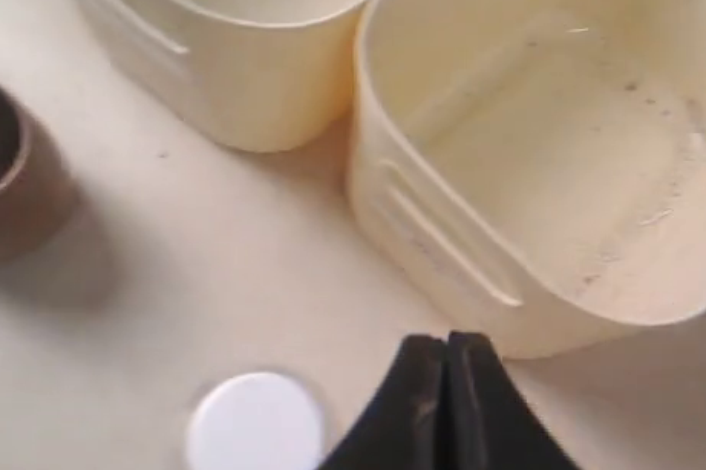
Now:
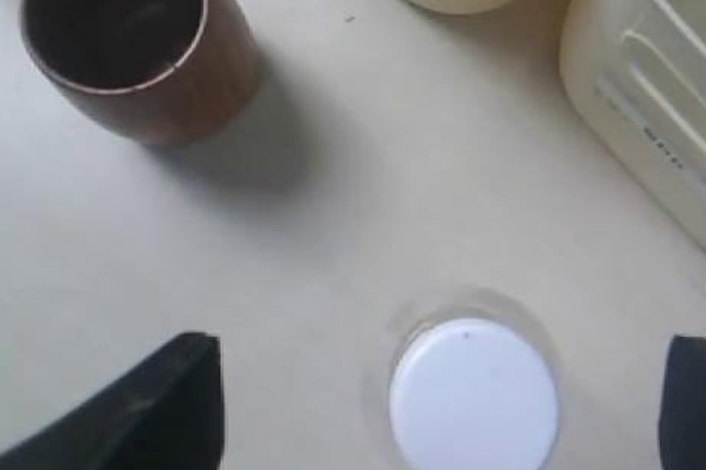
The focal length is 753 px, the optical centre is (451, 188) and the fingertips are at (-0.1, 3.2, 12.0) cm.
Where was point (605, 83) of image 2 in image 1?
[376, 205]
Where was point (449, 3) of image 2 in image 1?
[251, 144]
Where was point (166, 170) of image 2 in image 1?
out of view
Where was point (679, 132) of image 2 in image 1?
[432, 240]
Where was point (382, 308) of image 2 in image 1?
[184, 389]
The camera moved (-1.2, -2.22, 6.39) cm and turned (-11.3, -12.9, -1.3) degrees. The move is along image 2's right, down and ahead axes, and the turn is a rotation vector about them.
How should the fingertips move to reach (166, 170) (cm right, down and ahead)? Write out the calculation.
In image 1: out of view, so can't triangulate
Estimated depth: about 33.3 cm
Right of the camera = (x - centre x) * depth / focal length = (166 - 451) * 33.3 / 753 = -12.6 cm
Down from the camera = (y - centre y) * depth / focal length = (170 - 188) * 33.3 / 753 = -0.8 cm
From the fingertips = (right, down, depth) - fingertips = (-12.6, -0.8, 33.3) - (-0.1, 3.2, 12.0) = (-12.5, -4.0, 21.3) cm
Between the fingers? no
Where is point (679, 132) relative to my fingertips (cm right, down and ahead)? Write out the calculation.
In image 1: (432, 240)
Lens distortion: small
With the camera's turn undone = (432, 240) rotated by (11.3, 12.9, 1.3) degrees = (605, 91)
Parallax in x = 605 - 679 = -74 px
Pixels from centre = 605 - 451 = 154 px
Depth = (focal length * move right - pixels from centre * move ahead) / parallax = (753 * (-1.2) - 154 * 6.39) / (-74) = (-903.6 - 984.06) / (-74) = -1887.66 / (-74) = 25.5 cm
Right of the camera = (x - centre x) * depth / focal length = (679 - 451) * 25.5 / 753 = 7.7 cm
Down from the camera = (y - centre y) * depth / focal length = (132 - 188) * 25.5 / 753 = -1.9 cm
From the fingertips = (right, down, depth) - fingertips = (7.7, -1.9, 25.5) - (-0.1, 3.2, 12.0) = (7.8, -5.1, 13.5) cm
Between the fingers? no
